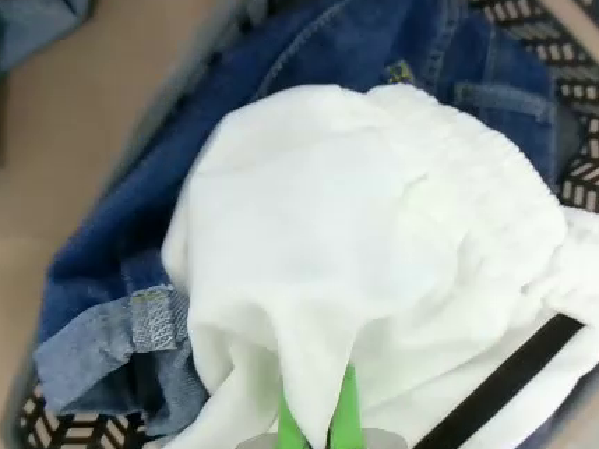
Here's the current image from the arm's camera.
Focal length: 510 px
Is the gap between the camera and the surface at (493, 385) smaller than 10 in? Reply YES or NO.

YES.

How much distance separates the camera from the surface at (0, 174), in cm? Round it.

27 cm, roughly.

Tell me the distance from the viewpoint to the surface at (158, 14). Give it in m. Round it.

Maybe 0.25 m.

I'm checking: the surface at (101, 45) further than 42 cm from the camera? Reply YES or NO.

NO.

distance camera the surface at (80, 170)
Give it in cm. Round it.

The depth is 27 cm.

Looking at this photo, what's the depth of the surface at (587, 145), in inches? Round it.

Roughly 11 in from the viewpoint.

